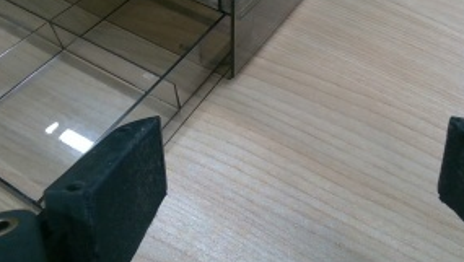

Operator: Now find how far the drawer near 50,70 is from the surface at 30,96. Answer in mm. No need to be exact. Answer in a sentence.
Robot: The drawer near 50,70 lies at a distance from the surface at 30,96 of about 17 millimeters.
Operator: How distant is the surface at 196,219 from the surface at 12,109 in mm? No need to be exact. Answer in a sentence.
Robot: The Euclidean distance from the surface at 12,109 to the surface at 196,219 measures 99 millimeters.
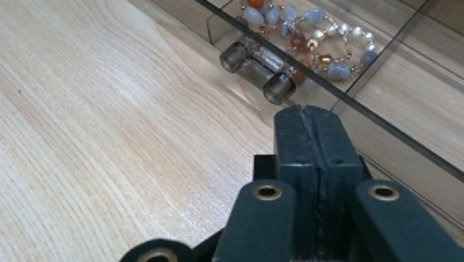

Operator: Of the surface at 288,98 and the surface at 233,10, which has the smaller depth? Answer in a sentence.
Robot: From the camera's viewpoint, the closer of the surface at 288,98 and the surface at 233,10 is the surface at 288,98.
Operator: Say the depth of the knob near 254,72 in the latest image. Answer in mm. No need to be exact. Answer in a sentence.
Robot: Seen from the camera, the knob near 254,72 in the latest image lies at a depth of 155 millimeters.
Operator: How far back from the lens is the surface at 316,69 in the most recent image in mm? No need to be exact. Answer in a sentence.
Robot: The distance from the camera to the surface at 316,69 in the most recent image is 167 millimeters.
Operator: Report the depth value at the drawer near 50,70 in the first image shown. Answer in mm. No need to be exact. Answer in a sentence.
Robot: In camera coordinates, the drawer near 50,70 in the first image shown has a depth of 183 millimeters.
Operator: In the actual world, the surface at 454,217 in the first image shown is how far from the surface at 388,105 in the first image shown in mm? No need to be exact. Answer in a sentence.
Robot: distance from the surface at 454,217 in the first image shown to the surface at 388,105 in the first image shown is roughly 60 millimeters
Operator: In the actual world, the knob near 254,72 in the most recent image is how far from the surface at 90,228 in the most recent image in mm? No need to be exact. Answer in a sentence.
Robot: The estimated distance from the surface at 90,228 in the most recent image to the knob near 254,72 in the most recent image is 89 millimeters.
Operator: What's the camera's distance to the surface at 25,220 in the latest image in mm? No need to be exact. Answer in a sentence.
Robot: The depth of the surface at 25,220 in the latest image is 144 millimeters.
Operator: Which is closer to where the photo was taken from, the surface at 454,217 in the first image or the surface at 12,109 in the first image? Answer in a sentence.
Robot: Between the surface at 454,217 in the first image and the surface at 12,109 in the first image, the one closer to the camera is the surface at 454,217 in the first image.
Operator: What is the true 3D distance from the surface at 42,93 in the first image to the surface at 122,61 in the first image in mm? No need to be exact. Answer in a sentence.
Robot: The vector from the surface at 42,93 in the first image to the surface at 122,61 in the first image has a length of 39 millimeters.
